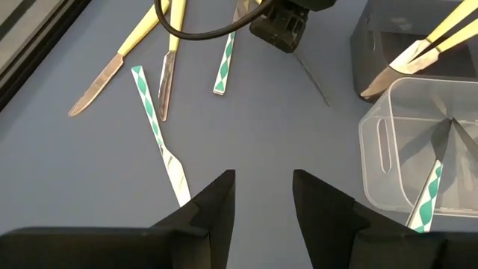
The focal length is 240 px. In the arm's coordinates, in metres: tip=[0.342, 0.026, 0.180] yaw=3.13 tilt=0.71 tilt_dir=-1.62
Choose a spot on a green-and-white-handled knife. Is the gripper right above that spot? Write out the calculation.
Green-and-white-handled knife: at (153, 123)
Spot straight below the gripper: (245, 208)
Offset right in the image ≈ -0.116 m
Offset up in the image ≈ 0.103 m
Image right, in the arm's axes = (cos(yaw), sin(yaw)) = (cos(3.13), sin(3.13)) = (-1.000, 0.012)
Image up, in the arm's axes = (-sin(yaw), cos(yaw)) = (-0.012, -1.000)
Move = offset right · image right + offset up · image up = -0.116 · (-1.000, 0.012) + 0.103 · (-0.012, -1.000) = (0.115, -0.104) m
New position = tip + move = (0.342, 0.026) + (0.115, -0.104) = (0.457, -0.078) m
Distance to move = √(0.115² + (-0.104)²) = 0.155 m
Lined up (within 0.02 m)? 0.155 ≥ 0.02, so no
